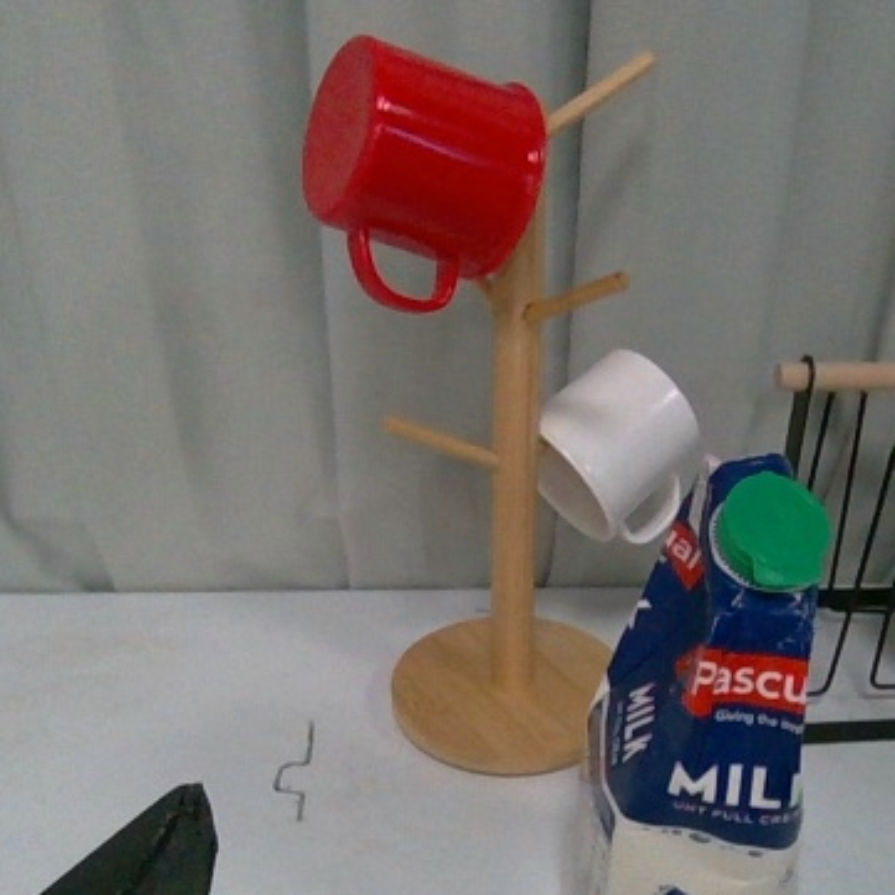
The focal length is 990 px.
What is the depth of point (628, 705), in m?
0.339
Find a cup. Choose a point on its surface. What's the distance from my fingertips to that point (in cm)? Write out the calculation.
Where the fingertips would meet: pixel (597, 796), depth ≈ 10.2 cm
Cup: pixel (420, 149), depth ≈ 33.8 cm
Ahead = object depth - fingertip depth = 33.8 - 10.2 = 23.6 cm
Right of the fingertips ≈ -4.0 cm
Down from the fingertips ≈ -17.1 cm
Distance = √(ahead² + right² + down²) = √(23.6² + (-4.0)² + (-17.1)²) = 29.4 cm
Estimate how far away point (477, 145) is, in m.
0.345
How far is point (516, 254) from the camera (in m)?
0.394
